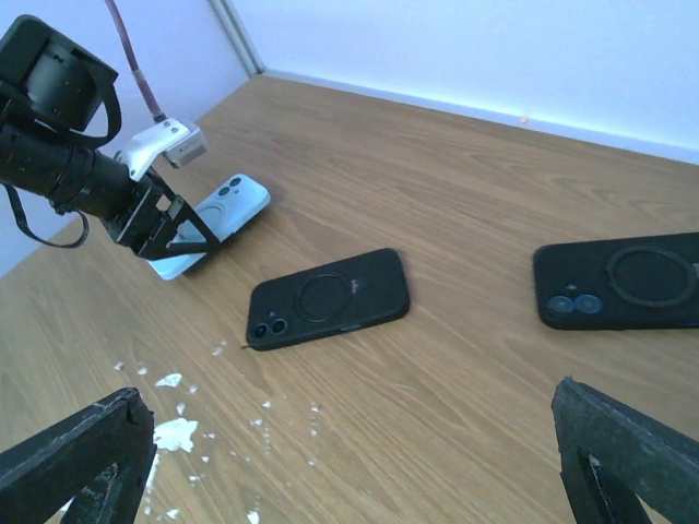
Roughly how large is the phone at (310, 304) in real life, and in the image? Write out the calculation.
True size ≈ 15.1 cm
Edges: (247, 322), (406, 279)
Size in pixels = √((406 - 247)² + (322 - 279)²) = 165 px
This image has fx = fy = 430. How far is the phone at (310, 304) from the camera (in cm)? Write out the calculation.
Distance = focal length × true size / size in pixels = 430 × 15.1 / 165 = 39.4 cm
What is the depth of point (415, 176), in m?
0.466
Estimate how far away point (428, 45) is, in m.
0.503
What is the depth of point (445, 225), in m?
0.410
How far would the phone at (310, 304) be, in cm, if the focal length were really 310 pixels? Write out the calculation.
Distance = focal length × true size / size in pixels = 310 × 15.1 / 165 = 28.4 cm
